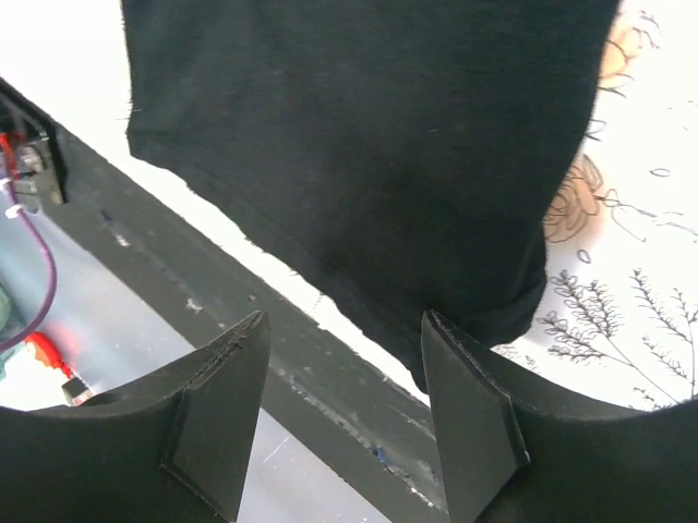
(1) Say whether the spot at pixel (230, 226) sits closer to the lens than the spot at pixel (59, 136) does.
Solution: Yes.
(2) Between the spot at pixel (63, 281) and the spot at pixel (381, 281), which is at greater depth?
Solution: The spot at pixel (63, 281).
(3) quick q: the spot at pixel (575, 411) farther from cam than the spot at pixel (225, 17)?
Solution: No.
